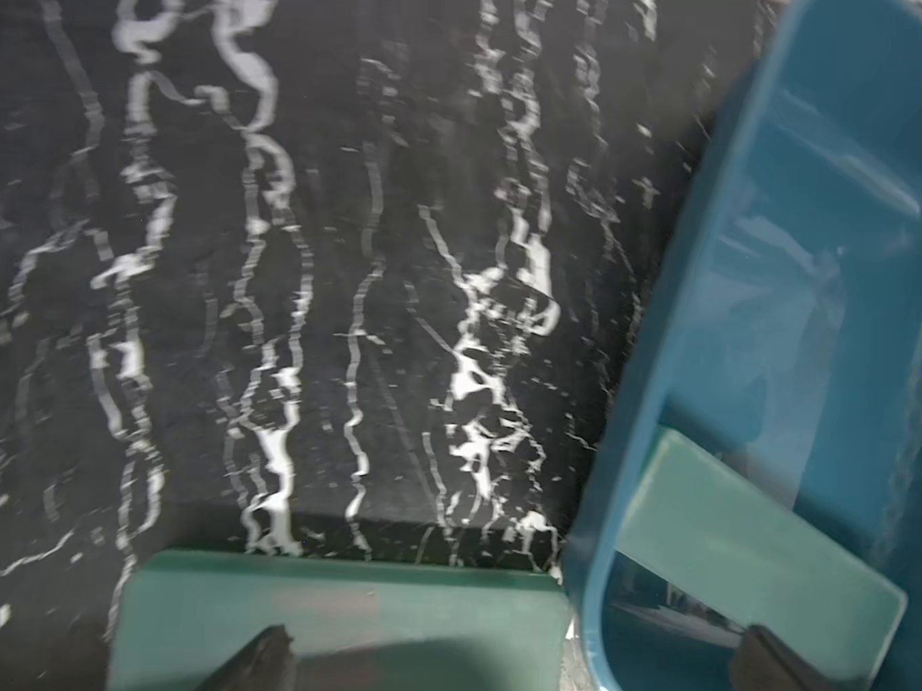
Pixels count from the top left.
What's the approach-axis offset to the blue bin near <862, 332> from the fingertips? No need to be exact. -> approx. 9 in
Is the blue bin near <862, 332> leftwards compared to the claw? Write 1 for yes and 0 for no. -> 0
